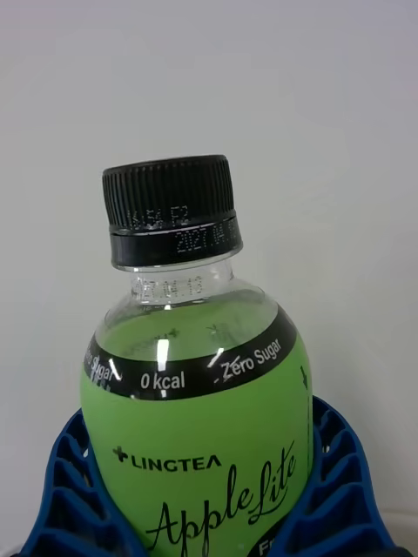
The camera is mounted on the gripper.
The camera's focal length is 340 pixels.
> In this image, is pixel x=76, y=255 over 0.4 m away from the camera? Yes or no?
No
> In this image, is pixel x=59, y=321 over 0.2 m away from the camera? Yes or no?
Yes
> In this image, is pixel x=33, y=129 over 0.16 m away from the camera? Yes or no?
Yes
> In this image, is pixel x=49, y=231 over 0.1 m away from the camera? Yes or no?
Yes
